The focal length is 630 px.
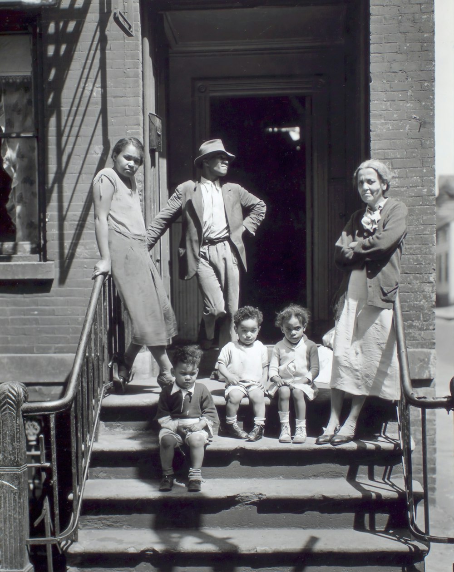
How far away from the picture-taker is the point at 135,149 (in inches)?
185

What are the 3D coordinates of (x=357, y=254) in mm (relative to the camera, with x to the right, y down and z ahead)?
(882, -214, 4289)

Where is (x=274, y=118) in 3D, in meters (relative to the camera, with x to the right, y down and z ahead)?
(0.60, -2.11, 7.95)

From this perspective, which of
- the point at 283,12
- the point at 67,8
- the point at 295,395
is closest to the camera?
the point at 295,395

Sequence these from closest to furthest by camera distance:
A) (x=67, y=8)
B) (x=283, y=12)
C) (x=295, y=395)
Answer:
1. (x=295, y=395)
2. (x=67, y=8)
3. (x=283, y=12)

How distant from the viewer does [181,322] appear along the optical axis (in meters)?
7.12

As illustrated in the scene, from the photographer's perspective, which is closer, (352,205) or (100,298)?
(100,298)

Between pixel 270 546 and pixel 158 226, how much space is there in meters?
2.62

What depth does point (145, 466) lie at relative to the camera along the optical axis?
4.41 meters

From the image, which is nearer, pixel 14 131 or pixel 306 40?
pixel 14 131

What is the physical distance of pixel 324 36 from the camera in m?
6.89

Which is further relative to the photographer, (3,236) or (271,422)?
(3,236)

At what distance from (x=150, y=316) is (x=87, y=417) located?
34.0 inches

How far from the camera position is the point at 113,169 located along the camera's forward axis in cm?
486

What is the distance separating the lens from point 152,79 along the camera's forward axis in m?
5.71

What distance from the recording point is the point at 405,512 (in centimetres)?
407

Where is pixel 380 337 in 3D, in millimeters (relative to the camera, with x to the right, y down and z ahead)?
(1058, 352, 4352)

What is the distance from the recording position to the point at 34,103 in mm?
5758

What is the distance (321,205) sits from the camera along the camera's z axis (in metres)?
7.11

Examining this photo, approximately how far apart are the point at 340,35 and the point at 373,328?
390 cm

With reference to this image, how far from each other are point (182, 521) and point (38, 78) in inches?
156

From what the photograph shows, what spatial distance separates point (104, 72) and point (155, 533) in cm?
371

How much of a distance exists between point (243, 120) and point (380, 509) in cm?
543
